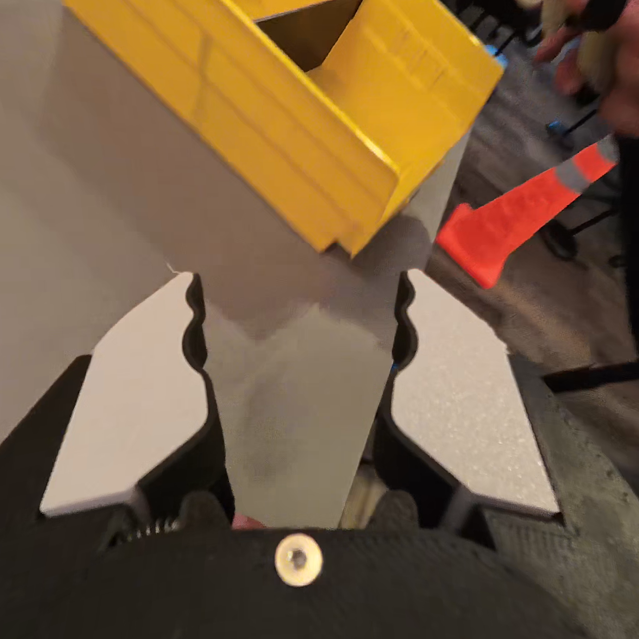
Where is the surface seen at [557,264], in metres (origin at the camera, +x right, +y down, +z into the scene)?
(1.140, -0.274, 1.844)

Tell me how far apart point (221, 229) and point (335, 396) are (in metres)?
0.136

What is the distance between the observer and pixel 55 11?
249 millimetres

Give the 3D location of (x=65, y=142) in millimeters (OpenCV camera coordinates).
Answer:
(-159, -111, 220)

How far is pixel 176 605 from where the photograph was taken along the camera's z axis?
46 millimetres

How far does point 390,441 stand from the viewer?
0.237 ft

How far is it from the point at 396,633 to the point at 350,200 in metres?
0.211

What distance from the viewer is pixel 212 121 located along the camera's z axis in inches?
9.72

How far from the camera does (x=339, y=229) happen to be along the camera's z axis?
250 millimetres

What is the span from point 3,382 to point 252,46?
0.207 metres

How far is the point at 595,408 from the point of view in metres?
1.517

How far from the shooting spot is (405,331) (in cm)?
10.0

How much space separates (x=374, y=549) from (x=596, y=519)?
0.118ft

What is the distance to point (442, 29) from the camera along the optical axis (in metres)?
0.309

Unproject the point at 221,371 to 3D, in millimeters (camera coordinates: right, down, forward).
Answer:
(-58, 29, 217)

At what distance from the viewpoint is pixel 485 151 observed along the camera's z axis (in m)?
1.985
